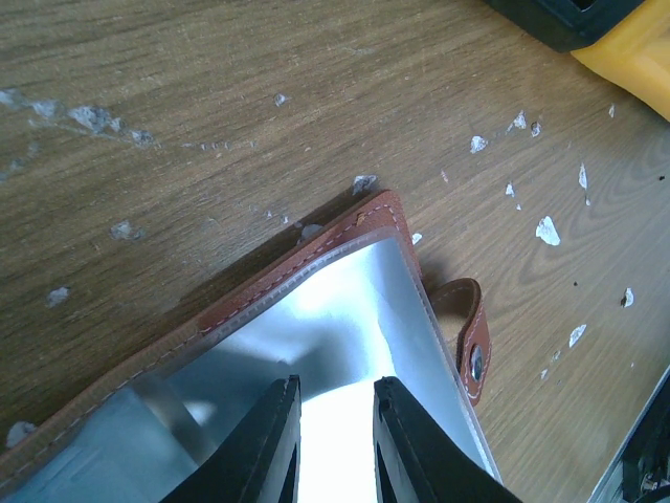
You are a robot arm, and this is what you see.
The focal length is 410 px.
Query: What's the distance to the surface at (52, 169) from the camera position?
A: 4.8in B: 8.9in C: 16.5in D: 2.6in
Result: D
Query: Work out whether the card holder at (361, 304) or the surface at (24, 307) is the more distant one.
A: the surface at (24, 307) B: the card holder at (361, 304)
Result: B
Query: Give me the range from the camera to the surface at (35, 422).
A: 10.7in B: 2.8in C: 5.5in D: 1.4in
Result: B
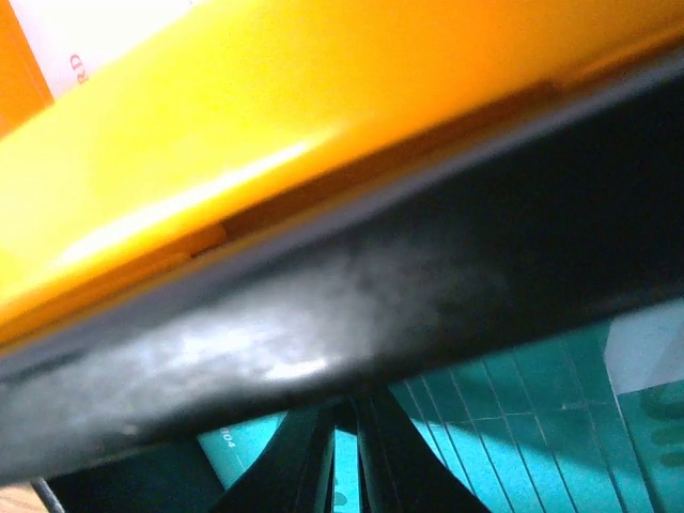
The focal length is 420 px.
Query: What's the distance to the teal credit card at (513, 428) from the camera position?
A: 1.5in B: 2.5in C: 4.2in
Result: C
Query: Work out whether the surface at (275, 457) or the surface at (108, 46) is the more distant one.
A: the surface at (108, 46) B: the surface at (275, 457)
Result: A
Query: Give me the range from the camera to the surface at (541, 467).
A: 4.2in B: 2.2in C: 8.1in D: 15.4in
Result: A
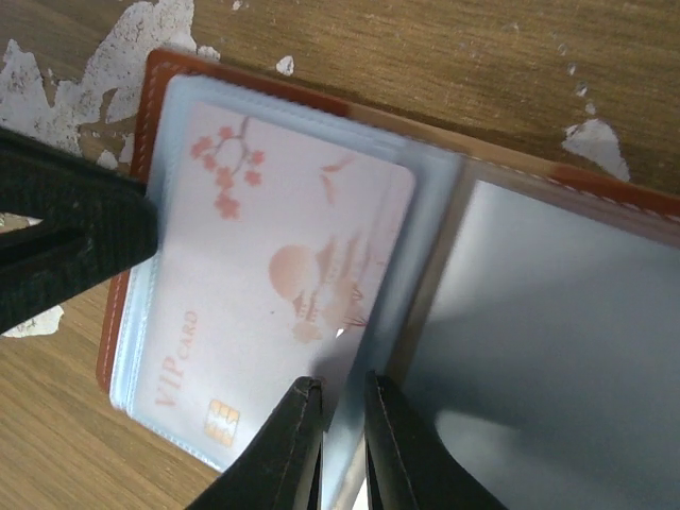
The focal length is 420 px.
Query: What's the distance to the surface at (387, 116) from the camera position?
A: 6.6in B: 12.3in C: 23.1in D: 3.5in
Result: D
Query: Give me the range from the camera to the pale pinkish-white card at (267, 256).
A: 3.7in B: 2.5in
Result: A
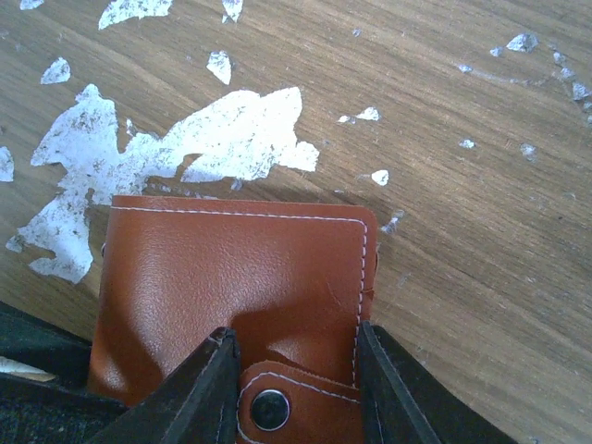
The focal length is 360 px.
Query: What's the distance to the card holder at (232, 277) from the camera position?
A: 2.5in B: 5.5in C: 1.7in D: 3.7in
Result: D
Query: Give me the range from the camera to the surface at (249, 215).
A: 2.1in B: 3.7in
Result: B
